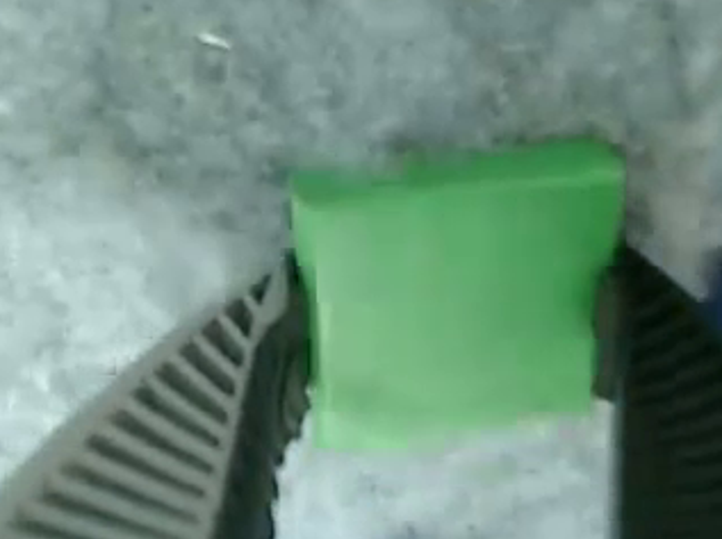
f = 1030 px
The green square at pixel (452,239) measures 3.4 cm across.
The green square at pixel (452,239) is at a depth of 11.7 cm.
